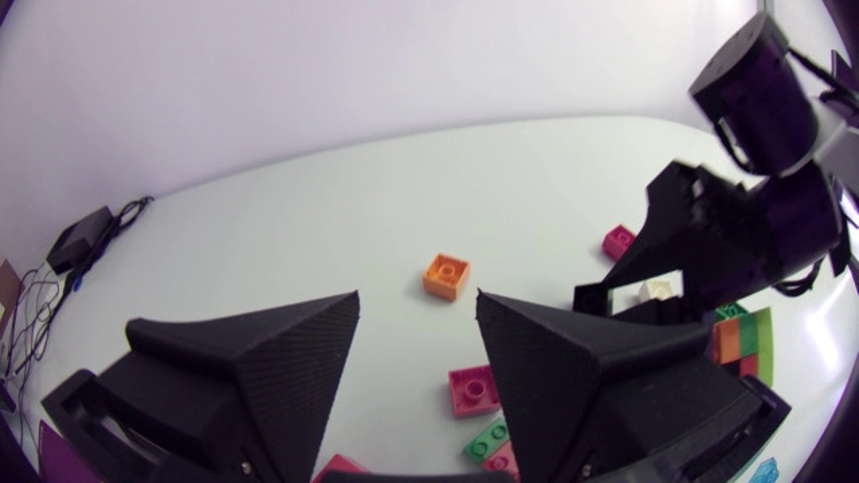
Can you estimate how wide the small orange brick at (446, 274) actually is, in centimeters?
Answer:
Around 3.5 cm
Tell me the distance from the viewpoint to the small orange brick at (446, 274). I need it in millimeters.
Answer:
Around 268 mm
